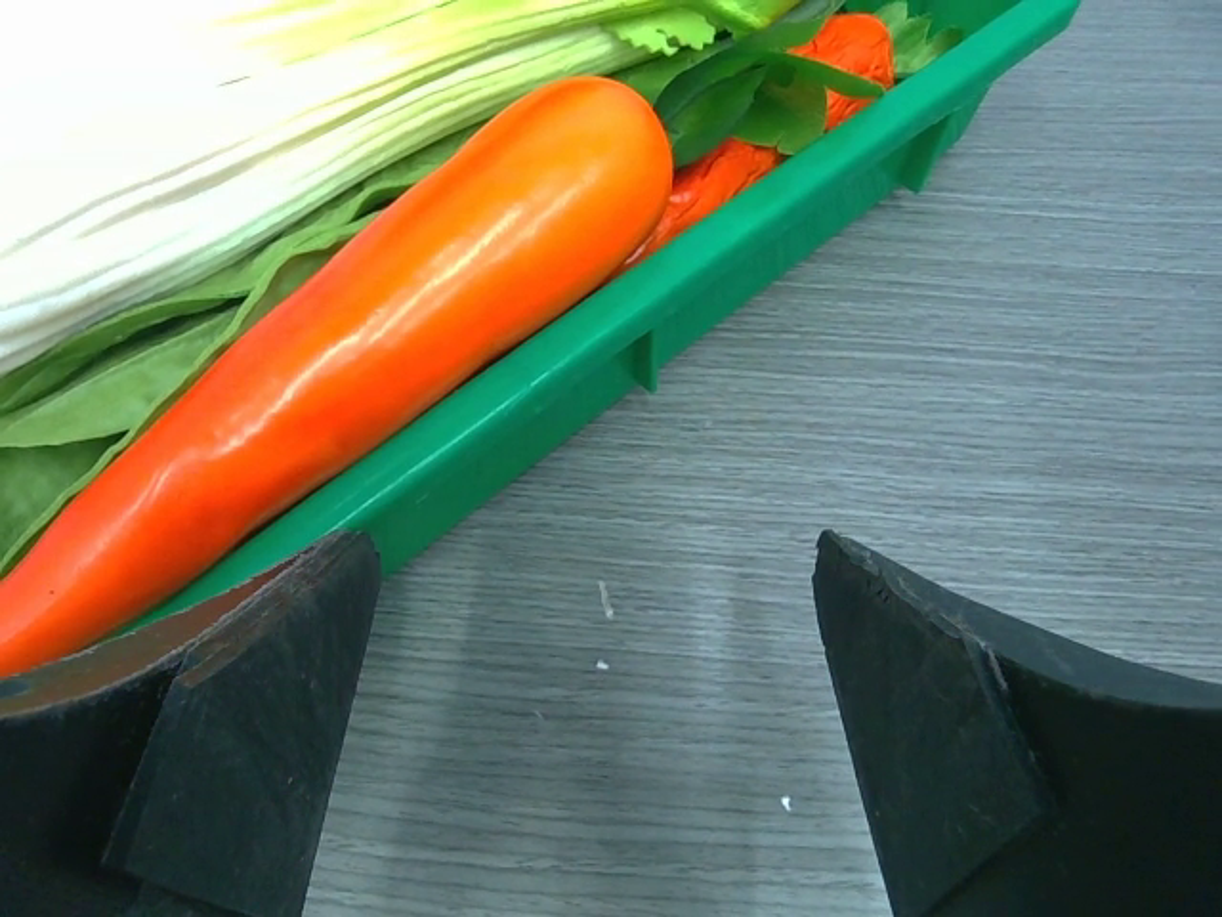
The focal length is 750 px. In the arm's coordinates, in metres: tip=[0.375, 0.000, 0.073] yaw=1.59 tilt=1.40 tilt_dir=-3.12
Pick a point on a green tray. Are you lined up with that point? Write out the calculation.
Green tray: pixel (413, 488)
Where the gripper would land, going straight down: (603, 639)
Error right in the image ≈ -0.037 m
Error up in the image ≈ 0.012 m
Image right, in the arm's axes = (cos(yaw), sin(yaw)) = (cos(1.59), sin(1.59)) = (-0.019, 1.000)
Image up, in the arm's axes = (-sin(yaw), cos(yaw)) = (-1.000, -0.019)
Move = error right × image right + error up × image up = -0.037 × (-0.019, 1.000) + 0.012 × (-1.000, -0.019) = (-0.011, -0.037) m
New position = tip + move = (0.375, 0.000) + (-0.011, -0.037) = (0.364, -0.037) m
Distance to move = √((-0.011)² + (-0.037)²) = 0.039 m
Lined up (within 0.02 m)? 0.039 ≥ 0.02, so no
